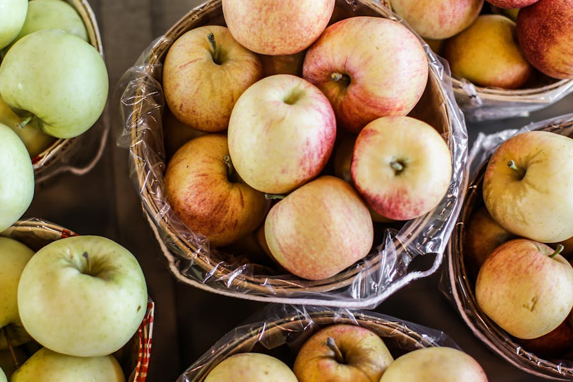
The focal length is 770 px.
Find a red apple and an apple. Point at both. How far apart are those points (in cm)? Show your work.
Red apple: pixel (367, 69), depth ≈ 44.9 cm
Apple: pixel (82, 296), depth ≈ 42.1 cm
Difference in the image plane ≈ 20.2 cm
Depth difference = 44.9 − 42.1 = 2.8 cm
Total distance = √(difference in the image plane² + depth difference²) = √(20.2² + 2.8²) = 20.4 cm
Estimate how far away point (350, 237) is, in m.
0.44
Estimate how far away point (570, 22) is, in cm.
50.8
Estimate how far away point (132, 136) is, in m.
0.47
